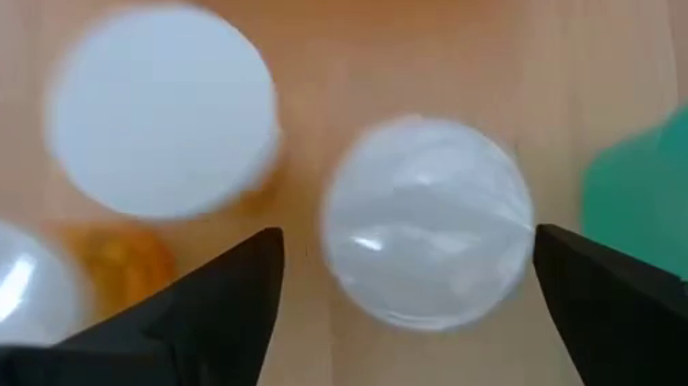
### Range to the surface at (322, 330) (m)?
0.156

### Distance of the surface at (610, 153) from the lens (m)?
0.155

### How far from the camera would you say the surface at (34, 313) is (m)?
0.085

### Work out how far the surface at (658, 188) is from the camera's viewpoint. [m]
0.124

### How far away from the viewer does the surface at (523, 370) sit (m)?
0.159

